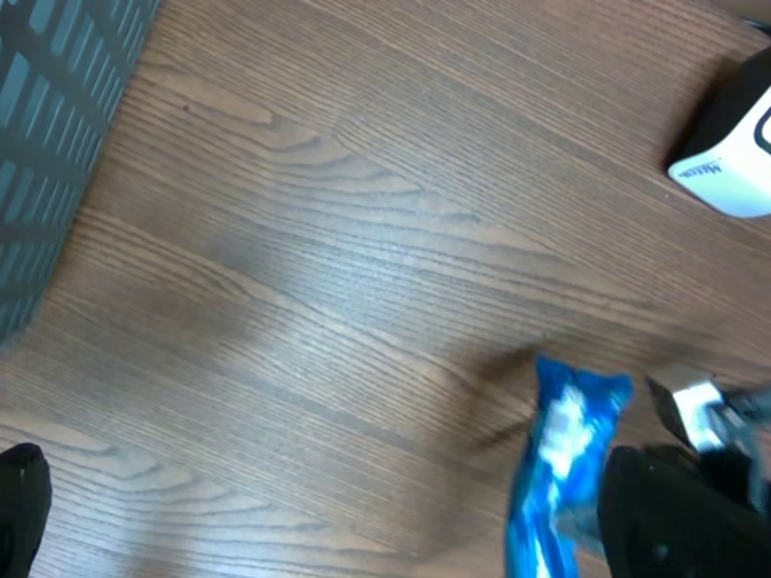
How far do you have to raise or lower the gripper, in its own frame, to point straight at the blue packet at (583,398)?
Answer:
down 130 millimeters
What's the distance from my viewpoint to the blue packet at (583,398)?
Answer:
321 millimeters
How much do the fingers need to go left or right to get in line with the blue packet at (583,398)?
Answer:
right 165 millimeters
